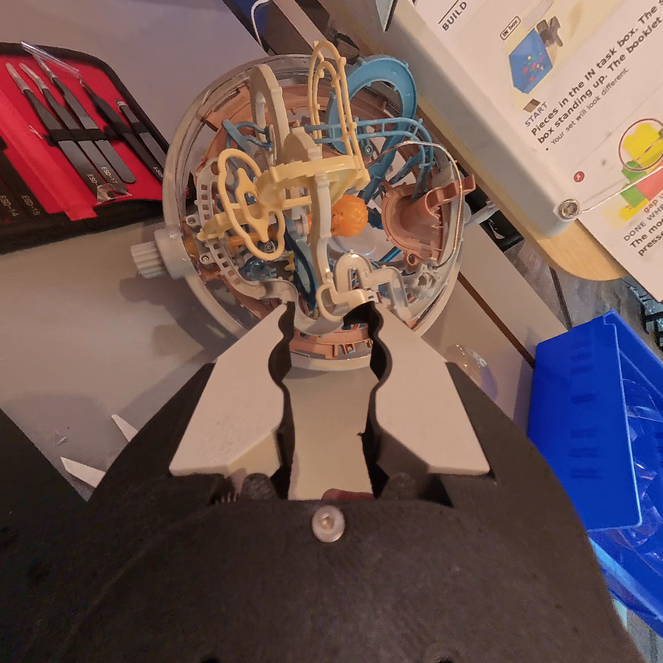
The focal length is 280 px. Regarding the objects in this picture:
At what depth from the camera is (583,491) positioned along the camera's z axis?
0.852 ft

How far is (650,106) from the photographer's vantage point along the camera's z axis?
0.169 metres

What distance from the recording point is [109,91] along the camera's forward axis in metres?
0.244

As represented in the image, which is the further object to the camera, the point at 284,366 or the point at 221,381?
the point at 284,366

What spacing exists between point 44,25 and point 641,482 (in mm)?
787

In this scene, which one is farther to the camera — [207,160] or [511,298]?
[511,298]

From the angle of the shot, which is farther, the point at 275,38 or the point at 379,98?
the point at 275,38

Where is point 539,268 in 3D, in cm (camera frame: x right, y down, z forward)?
(189.5, -57.1, 253.4)

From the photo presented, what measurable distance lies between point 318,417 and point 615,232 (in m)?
0.246

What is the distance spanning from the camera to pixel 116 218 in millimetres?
209

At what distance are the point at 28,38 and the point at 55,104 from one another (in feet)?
0.278

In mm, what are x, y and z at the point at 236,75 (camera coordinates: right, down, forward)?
(-58, -155, 169)

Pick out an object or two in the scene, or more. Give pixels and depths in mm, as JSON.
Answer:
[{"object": "blue bin", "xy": [592, 412], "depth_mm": 302}, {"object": "maze ball", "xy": [312, 201], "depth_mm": 117}, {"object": "board", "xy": [484, 107], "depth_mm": 162}]

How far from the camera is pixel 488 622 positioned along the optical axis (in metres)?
0.039

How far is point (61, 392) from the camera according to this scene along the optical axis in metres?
0.165

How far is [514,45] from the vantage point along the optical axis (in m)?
0.165

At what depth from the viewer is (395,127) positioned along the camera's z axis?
6.81 inches

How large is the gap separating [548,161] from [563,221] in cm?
4.2
